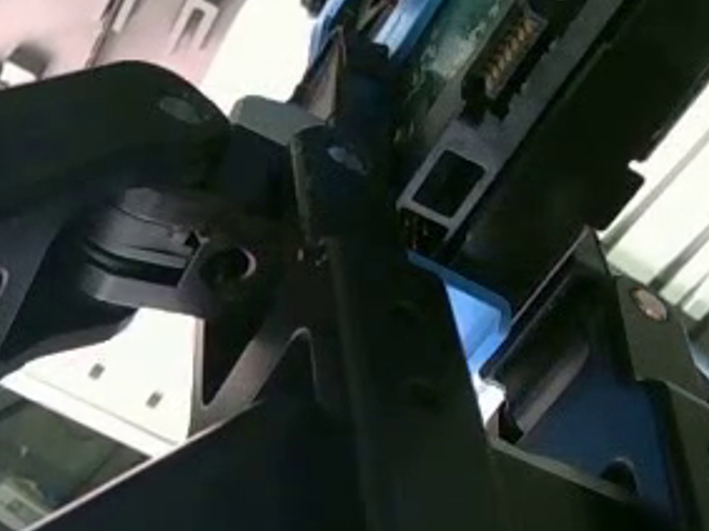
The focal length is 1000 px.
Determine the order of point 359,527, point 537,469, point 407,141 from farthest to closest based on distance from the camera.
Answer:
point 407,141
point 537,469
point 359,527

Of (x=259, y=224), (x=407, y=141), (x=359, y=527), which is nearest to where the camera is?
(x=359, y=527)

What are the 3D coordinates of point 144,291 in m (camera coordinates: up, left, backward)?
(-0.003, 0.023, -0.110)

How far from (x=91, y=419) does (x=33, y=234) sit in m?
0.584

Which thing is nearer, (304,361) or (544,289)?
(304,361)

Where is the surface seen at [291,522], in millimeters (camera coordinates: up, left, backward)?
(-19, 5, -75)

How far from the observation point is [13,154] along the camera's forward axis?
9.3cm

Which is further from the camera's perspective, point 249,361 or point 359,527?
point 249,361

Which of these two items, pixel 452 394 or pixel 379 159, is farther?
pixel 379 159

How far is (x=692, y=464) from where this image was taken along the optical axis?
0.092 metres

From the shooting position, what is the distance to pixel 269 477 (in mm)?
77

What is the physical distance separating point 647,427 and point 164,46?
429 mm

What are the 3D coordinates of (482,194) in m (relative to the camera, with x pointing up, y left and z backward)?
(0.009, -0.017, -0.128)

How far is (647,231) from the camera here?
1.773ft

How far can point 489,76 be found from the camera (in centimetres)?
12.2

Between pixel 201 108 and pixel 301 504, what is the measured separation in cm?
5.3

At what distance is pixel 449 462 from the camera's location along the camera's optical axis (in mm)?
77

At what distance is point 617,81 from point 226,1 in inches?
15.11

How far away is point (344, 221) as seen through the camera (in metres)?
0.105

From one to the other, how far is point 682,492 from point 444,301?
0.089 ft

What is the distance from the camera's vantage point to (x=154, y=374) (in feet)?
2.064

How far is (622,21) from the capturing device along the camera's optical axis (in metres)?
0.117

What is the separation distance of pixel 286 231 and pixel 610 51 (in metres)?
0.045
